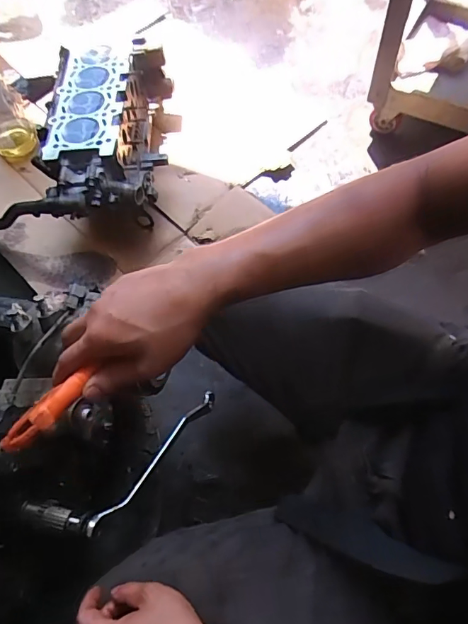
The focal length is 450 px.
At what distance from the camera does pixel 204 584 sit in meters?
0.440

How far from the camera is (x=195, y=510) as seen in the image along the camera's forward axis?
0.731 meters

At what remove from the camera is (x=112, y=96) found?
3.127 ft

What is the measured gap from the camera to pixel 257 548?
45.2 cm

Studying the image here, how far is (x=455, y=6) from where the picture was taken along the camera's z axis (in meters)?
1.153

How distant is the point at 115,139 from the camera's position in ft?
2.902

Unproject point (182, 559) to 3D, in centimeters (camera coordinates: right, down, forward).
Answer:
(-5.7, 27.8, 48.1)

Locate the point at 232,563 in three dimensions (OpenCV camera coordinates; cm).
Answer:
(-0.1, 26.6, 45.1)

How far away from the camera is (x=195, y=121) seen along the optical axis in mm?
1234

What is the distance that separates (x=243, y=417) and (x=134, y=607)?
15.75 inches

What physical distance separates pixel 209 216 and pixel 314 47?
72.1cm

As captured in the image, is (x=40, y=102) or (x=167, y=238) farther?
(x=40, y=102)

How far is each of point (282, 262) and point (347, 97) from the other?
3.325ft

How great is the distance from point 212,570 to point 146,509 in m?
0.230

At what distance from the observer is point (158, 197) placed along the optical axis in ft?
3.202

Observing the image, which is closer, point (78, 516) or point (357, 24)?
point (78, 516)

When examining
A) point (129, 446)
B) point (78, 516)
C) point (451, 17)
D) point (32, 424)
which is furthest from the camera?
point (451, 17)

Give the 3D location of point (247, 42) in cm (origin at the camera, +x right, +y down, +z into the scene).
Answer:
(4.1, -76.0, 131.9)

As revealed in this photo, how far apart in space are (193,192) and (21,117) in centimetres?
51.9

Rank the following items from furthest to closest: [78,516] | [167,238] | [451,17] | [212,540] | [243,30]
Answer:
[243,30] → [451,17] → [167,238] → [78,516] → [212,540]

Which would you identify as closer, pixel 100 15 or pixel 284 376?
pixel 284 376

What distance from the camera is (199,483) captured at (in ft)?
2.470

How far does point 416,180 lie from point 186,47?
3.994ft
